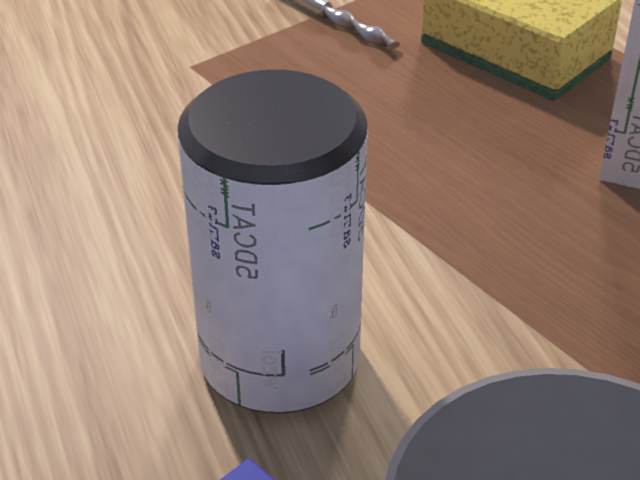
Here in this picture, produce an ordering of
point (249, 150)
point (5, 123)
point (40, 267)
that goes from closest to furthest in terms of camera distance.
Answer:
point (249, 150) < point (40, 267) < point (5, 123)

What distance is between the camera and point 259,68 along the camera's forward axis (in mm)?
648

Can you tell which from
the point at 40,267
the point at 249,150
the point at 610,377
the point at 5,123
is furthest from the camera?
the point at 5,123

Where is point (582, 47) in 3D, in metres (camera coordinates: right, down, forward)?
(0.140, -0.103, 0.618)

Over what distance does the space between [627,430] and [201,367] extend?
167mm

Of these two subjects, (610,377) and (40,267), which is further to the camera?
(40,267)

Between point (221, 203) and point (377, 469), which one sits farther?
point (377, 469)

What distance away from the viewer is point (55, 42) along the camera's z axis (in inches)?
26.35

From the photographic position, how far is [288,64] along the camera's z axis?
65.1 cm

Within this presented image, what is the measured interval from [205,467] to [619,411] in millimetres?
155

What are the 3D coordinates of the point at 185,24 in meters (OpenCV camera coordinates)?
(-0.079, -0.127, 0.685)

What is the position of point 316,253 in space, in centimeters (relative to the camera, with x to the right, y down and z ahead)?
(-0.1, 0.5, 40.3)

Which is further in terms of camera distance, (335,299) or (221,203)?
(335,299)

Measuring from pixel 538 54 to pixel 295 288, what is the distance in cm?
26.5

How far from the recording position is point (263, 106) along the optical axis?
0.404 metres

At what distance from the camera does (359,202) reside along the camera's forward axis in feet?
1.343

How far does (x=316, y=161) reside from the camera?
381mm

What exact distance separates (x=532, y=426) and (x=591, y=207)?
0.161 m

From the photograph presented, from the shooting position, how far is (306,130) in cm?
39.3

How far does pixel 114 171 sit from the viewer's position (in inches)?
22.70

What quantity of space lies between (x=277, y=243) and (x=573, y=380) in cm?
12.2

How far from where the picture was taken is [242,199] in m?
0.384

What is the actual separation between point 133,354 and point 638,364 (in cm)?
20.9
